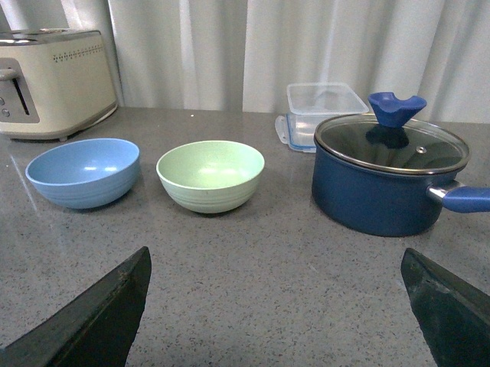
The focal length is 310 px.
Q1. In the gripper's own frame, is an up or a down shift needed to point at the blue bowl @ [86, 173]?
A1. down

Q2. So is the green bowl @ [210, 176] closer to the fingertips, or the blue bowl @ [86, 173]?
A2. green bowl

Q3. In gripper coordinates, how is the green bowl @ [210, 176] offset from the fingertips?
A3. left 59 mm / down 134 mm / forward 308 mm

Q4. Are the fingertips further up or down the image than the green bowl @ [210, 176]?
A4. down

